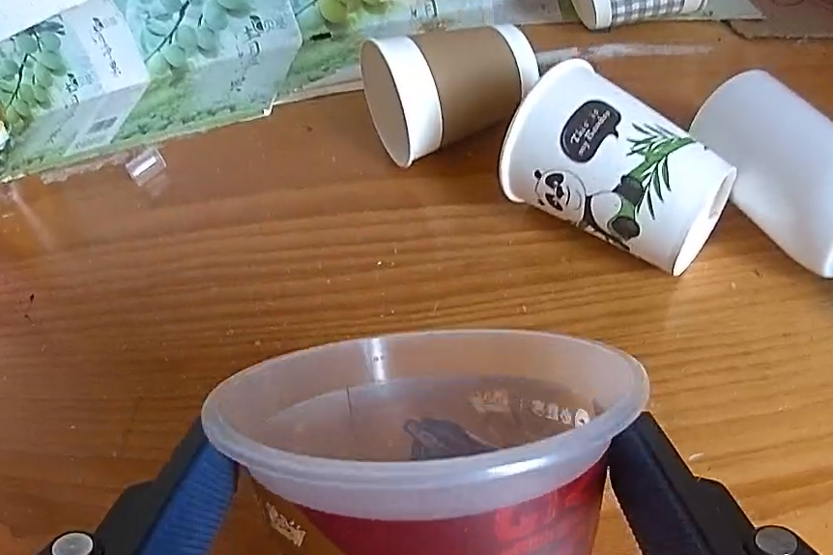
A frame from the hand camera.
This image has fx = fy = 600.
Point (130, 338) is 0 mm above the table.
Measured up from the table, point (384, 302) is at 0 mm.
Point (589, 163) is 51 mm above the table.
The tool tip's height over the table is 86 mm.
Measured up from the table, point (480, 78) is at 42 mm.
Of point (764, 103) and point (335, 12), point (335, 12) is lower.
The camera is 206 mm above the table.
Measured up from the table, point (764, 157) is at 44 mm.
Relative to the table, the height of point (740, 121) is 49 mm.
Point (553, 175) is 43 mm above the table.
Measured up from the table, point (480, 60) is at 49 mm.
